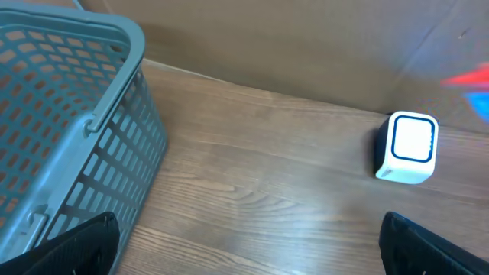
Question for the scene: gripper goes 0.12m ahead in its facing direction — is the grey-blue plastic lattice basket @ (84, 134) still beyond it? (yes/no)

yes

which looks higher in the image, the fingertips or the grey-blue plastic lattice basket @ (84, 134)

the grey-blue plastic lattice basket @ (84, 134)

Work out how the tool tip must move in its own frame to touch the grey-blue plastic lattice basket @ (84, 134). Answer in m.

left 0.18m / down 0.05m / forward 0.18m

